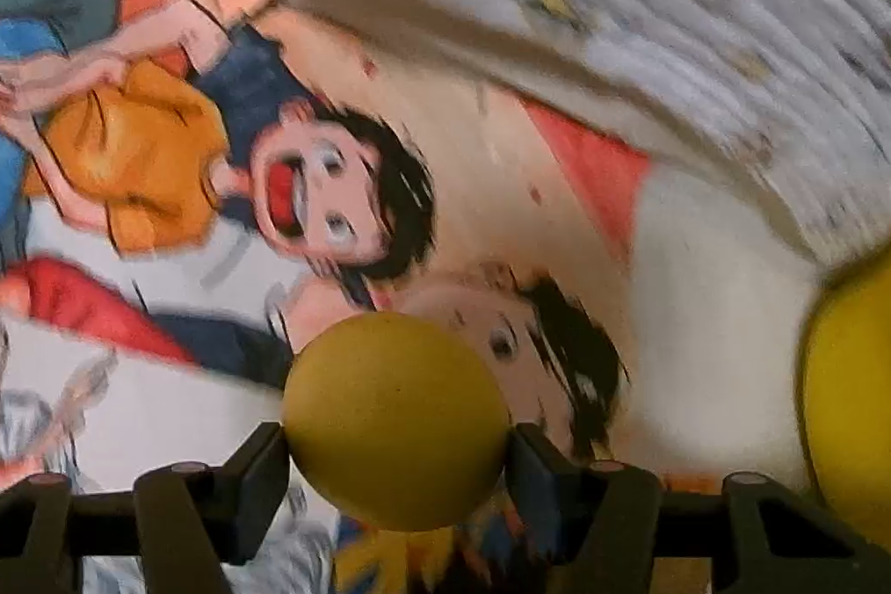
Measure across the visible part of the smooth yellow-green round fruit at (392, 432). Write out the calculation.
Real size ≈ 5.1 cm
Opposite edges: (376, 526), (412, 318)
Apparent size = sqrt((412 - 376)^2 + (526 - 318)^2) = 211 px
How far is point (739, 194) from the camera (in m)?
0.326
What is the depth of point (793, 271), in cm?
37.4
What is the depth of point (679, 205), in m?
0.336
